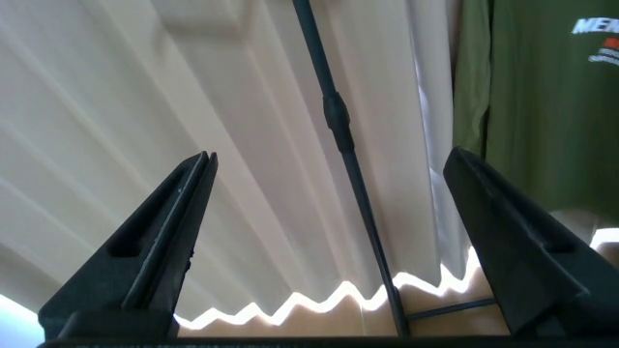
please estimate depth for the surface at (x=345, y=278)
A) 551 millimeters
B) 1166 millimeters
B) 1166 millimeters
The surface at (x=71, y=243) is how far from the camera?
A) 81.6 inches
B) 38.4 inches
B) 38.4 inches
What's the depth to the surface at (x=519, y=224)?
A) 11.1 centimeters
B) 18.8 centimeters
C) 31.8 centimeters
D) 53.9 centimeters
A) 11.1 centimeters
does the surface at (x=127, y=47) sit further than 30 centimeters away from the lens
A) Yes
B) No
A) Yes
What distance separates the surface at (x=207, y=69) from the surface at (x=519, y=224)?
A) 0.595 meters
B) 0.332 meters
A) 0.595 meters
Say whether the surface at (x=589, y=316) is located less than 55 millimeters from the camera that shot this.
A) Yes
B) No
B) No
